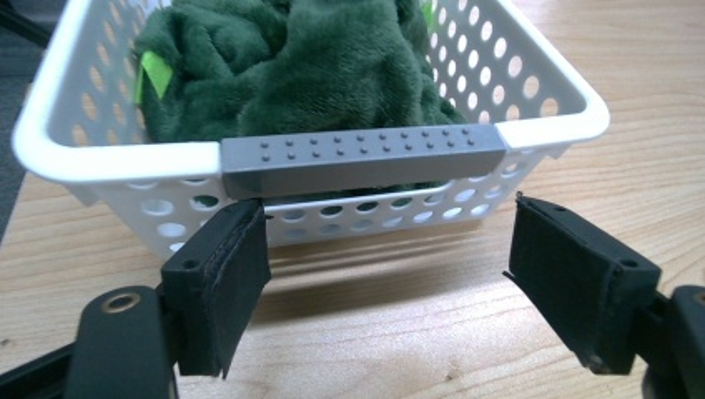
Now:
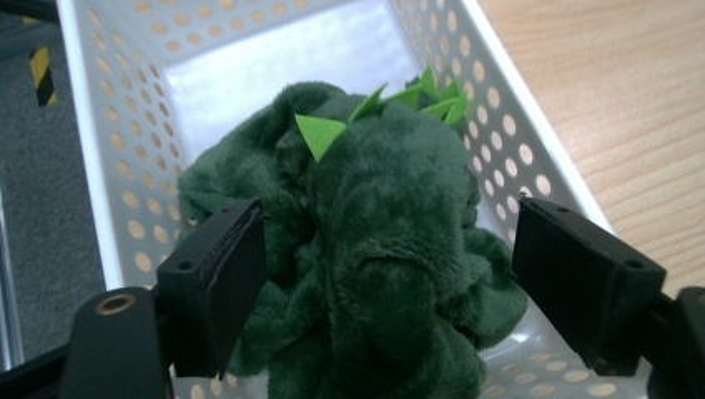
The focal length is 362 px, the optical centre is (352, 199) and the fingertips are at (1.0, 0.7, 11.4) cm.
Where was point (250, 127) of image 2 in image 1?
out of view
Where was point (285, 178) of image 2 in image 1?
[272, 0]
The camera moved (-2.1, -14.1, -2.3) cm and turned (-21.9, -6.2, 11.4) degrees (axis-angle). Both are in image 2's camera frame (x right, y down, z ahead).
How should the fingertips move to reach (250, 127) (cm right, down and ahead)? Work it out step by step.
In image 1: out of view, so can't triangulate
Depth ≈ 17.5 cm
Right of the camera = (x - centre x) * depth / focal length = (250 - 352) * 17.5 / 362 = -4.9 cm
Down from the camera = (y - centre y) * depth / focal length = (127 - 199) * 17.5 / 362 = -3.5 cm
From the fingertips = (right, down, depth) - fingertips = (-4.9, -3.5, 17.5) - (1.0, 0.7, 11.4) = (-5.9, -4.2, 6.1) cm
Is that point where the fingertips would close? no
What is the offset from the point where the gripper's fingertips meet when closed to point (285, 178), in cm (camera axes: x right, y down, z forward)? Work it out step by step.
In image 1: (272, 0)
Lens distortion: small
Corrected for the turn = (272, 0) rotated by (21.9, 6.2, -11.4) degrees = (225, -204)
Shift in y = -204 - 178 = -382 px
Pixels from centre = -204 - 199 = -403 px
Depth = (focal length * move down - pixels from centre * move ahead) / shift = (362 * (-14.1) - (-403) * (-2.3)) / (-382) = (-5104.2 - 926.9) / (-382) = -6031.1 / (-382) = 15.8 cm
Right of the camera = (x - centre x) * depth / focal length = (285 - 352) * 15.8 / 362 = -2.9 cm
Down from the camera = (y - centre y) * depth / focal length = (178 - 199) * 15.8 / 362 = -0.9 cm
From the fingertips = (right, down, depth) - fingertips = (-2.9, -0.9, 15.8) - (1.0, 0.7, 11.4) = (-3.9, -1.6, 4.4) cm
Is that point where the fingertips would close? no
